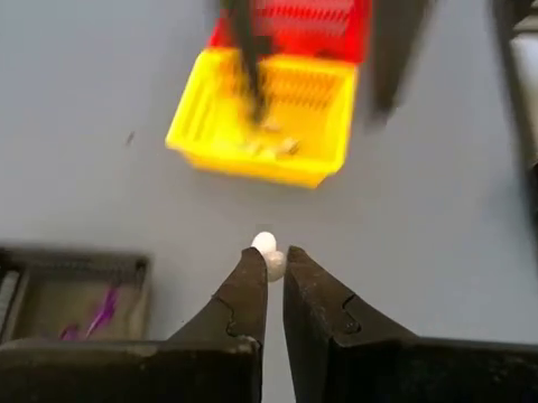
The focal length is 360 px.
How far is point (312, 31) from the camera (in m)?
0.43
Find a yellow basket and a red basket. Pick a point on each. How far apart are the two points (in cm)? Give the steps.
Yellow basket: pixel (307, 84), depth ~ 35.7 cm
Red basket: pixel (315, 28), depth ~ 42.4 cm
Offset across the image ~ 9.2 cm
Depth offset = 42.4 - 35.7 = 6.7 cm
Straight-line distance = sqrt(offset across the image**2 + depth offset**2) = sqrt(9.2**2 + 6.7**2) = 11.4 cm
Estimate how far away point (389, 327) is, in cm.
6.2
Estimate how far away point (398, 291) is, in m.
0.31
